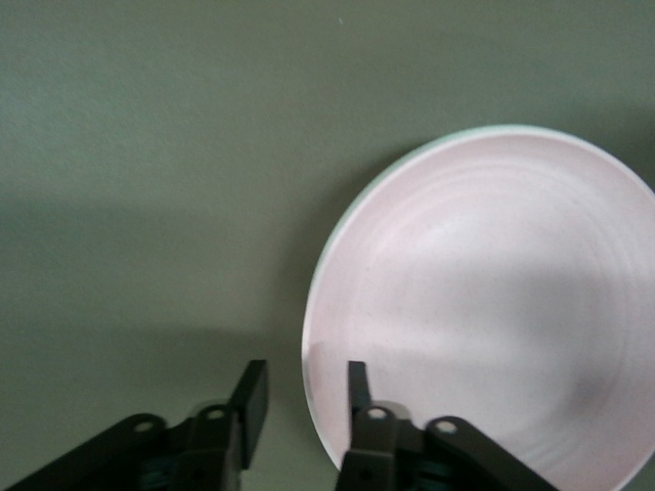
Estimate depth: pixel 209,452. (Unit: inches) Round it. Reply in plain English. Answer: Pixel 209,452 appears at a camera distance of 4 in.
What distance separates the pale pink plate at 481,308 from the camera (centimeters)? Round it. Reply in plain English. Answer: From where the picture was taken, the pale pink plate at 481,308 is about 21 cm away.
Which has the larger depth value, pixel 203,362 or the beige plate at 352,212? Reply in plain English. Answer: Out of pixel 203,362 and the beige plate at 352,212, the one further from the camera is pixel 203,362.
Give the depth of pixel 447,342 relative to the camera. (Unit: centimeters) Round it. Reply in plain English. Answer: Seen from the camera, pixel 447,342 lies at a depth of 21 cm.
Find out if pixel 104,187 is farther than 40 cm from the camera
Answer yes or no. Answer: No.
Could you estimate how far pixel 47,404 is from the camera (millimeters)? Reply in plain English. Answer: The camera sees pixel 47,404 at a depth of 203 mm.
